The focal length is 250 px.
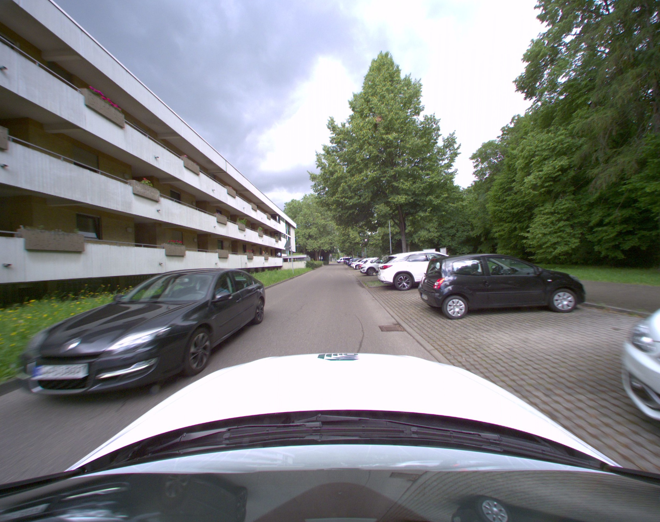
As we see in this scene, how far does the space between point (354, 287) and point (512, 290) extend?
910 centimetres

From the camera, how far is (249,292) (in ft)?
18.0

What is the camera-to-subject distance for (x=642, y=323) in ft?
6.87

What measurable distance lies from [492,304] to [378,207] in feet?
24.2

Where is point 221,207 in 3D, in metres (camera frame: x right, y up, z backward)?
(-10.39, 4.74, -22.65)

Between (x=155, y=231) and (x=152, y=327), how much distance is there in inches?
566

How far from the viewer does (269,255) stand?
38.5 m

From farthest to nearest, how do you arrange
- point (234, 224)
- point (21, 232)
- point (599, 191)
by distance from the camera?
point (234, 224)
point (599, 191)
point (21, 232)

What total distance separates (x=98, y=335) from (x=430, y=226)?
40.7 metres

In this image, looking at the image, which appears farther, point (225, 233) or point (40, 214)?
point (225, 233)

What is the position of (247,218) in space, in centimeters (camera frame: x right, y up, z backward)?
(-1009, 470, -2862)

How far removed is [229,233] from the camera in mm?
20993

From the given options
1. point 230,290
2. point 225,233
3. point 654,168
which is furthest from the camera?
point 225,233

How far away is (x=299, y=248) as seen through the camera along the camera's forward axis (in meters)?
76.9

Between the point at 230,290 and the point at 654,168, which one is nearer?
the point at 230,290

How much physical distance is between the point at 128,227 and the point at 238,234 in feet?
34.4

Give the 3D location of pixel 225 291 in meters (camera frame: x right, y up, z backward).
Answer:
(-2.30, -0.67, -5.22)

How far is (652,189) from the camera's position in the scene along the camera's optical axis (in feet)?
30.2

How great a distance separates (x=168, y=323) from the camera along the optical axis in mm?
3171

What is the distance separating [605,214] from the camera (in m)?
14.3

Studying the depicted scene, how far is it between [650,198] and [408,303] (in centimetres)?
1066

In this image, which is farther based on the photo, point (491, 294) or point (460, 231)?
point (460, 231)

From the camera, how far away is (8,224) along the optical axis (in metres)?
8.73
